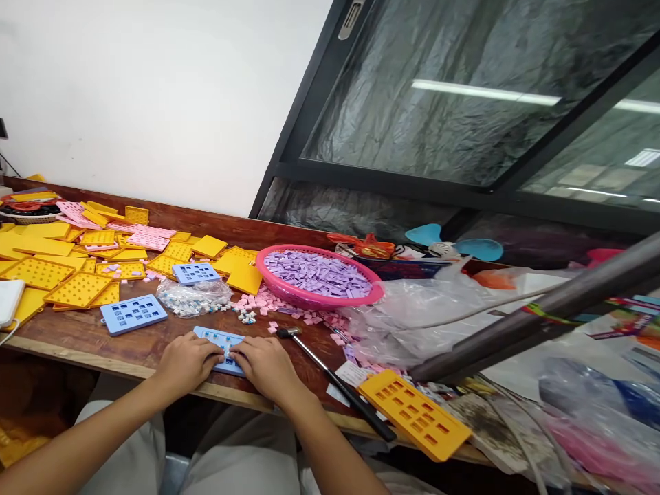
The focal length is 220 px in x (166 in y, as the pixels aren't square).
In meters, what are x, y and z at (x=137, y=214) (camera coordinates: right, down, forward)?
(-0.730, -0.193, 0.685)

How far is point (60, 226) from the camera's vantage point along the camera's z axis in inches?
16.93

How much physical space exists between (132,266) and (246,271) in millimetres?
375

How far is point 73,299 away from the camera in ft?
0.96

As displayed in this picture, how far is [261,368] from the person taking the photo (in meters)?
0.35

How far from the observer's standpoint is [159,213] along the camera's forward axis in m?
0.72

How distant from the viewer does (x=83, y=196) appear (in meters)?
0.57

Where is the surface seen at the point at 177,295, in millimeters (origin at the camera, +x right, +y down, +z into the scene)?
(-343, 164, 457)

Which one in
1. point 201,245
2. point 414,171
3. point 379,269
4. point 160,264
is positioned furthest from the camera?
point 414,171

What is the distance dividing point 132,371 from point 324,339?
1.499ft

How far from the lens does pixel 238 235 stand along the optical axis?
34.48 inches

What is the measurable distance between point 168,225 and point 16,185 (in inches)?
28.28

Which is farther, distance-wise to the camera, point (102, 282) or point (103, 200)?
point (103, 200)

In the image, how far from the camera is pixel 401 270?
983 mm

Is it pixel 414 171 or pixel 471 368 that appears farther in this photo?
pixel 414 171

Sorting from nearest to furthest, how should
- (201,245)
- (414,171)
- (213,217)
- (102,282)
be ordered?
(102,282) < (201,245) < (213,217) < (414,171)

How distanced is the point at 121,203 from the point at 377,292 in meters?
0.97

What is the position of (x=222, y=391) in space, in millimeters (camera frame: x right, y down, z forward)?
(-161, 332, 342)

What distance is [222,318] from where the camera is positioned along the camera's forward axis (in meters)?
0.50

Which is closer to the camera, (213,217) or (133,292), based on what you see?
(133,292)

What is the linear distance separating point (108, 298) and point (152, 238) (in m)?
0.37

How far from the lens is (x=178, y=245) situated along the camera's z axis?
69.3cm

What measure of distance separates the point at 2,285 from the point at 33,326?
15.2 centimetres
